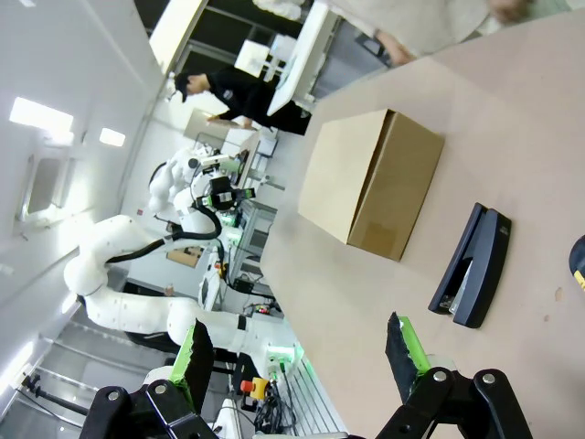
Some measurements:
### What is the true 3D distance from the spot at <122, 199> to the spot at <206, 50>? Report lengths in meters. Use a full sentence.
The distance of the spot at <122, 199> from the spot at <206, 50> is about 3.070 meters.

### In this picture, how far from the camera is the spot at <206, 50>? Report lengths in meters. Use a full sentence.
Along the camera's viewing axis, the spot at <206, 50> is 5.408 meters out.

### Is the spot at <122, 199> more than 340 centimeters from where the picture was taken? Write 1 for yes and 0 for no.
1

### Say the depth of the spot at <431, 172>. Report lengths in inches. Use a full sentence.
The spot at <431, 172> is at a depth of 16.8 inches.

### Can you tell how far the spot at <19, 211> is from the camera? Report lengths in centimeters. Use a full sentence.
The spot at <19, 211> appears at a camera distance of 200.6 centimeters.

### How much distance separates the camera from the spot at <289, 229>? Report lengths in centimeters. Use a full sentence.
The spot at <289, 229> sits 96.0 centimeters from the camera.

